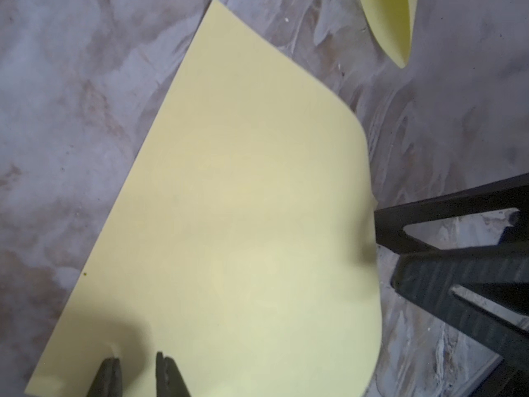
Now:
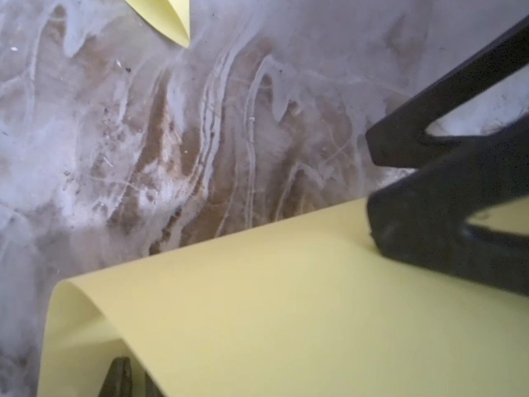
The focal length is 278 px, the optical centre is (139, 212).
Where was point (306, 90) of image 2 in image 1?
[420, 138]
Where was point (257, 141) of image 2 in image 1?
[390, 164]
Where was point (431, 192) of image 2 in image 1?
moved
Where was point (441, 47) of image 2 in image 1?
[483, 138]
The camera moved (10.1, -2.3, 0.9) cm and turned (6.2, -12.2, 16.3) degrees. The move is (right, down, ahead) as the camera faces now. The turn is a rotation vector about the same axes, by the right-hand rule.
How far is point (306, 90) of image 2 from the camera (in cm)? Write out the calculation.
In image 1: (420, 138)
Lens distortion: small, but non-square pixels can throw off triangulation
Estimated depth ≈ 11.6 cm
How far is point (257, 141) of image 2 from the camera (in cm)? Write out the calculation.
In image 1: (390, 164)
Lens distortion: small
With the camera's turn undone = (390, 164) rotated by (-6.2, 12.2, -16.3) degrees = (486, 93)
Shift in x = 486 - 257 = 229 px
Pixels from centre = 486 - 139 = 347 px
Depth = (focal length * move right - pixels from centre * move ahead) / shift = (278 * 10.1 - 347 * 0.9) / 229 = (2807.8 - 312.3) / 229 = 2495.5 / 229 = 10.9 cm
